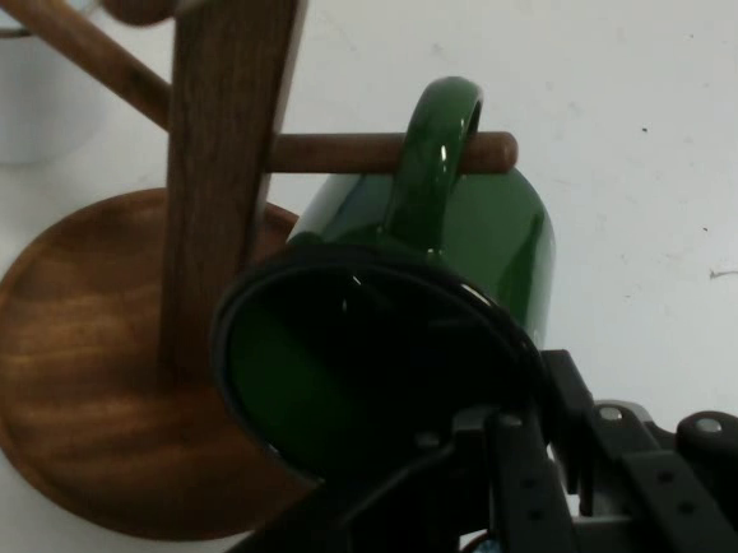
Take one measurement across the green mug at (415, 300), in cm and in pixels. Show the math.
Actual span ≈ 10.3 cm
Endpoints: (262, 442), (534, 191)
Span in the image = √((534 - 262)² + (442 - 191)²) = 370 px
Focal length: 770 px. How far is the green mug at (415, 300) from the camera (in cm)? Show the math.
Distance = focal length × actual span / span in the image = 770 × 10.3 / 370 = 21.4 cm
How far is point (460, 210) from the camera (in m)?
0.18
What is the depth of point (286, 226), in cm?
32.1
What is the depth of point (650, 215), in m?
0.42
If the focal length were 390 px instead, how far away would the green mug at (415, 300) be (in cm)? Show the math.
Distance = focal length × actual span / span in the image = 390 × 10.3 / 370 = 10.9 cm
